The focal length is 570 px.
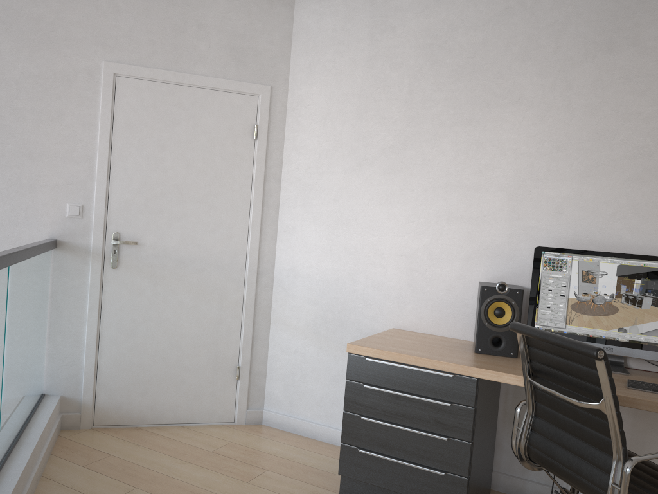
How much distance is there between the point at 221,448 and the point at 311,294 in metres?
1.02

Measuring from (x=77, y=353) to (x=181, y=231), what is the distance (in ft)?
3.02

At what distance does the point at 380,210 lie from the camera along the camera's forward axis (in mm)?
3281

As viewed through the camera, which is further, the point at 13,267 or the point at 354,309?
the point at 354,309

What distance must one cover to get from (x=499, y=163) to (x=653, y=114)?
0.72 metres

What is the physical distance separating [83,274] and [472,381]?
2.24m

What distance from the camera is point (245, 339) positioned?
3.59m

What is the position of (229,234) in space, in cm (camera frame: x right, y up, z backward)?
(-61, 8, -352)

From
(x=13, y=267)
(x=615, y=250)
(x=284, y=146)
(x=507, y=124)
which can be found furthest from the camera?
(x=284, y=146)

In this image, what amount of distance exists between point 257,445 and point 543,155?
2239mm

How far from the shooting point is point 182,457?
3.06 m

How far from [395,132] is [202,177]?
3.90ft

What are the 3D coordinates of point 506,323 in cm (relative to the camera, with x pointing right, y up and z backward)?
(84, -36, -270)

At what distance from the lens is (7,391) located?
2.39 metres

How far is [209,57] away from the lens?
11.2 ft

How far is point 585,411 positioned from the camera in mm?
1956

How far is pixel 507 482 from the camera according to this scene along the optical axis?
293cm

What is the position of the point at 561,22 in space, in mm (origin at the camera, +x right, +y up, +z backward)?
(1154, 1113, -2832)

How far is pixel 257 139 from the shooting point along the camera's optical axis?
353 centimetres

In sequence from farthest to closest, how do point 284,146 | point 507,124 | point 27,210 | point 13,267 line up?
1. point 284,146
2. point 27,210
3. point 507,124
4. point 13,267

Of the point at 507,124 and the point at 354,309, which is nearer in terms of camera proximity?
the point at 507,124

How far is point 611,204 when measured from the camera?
2726 millimetres

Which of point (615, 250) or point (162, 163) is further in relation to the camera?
point (162, 163)
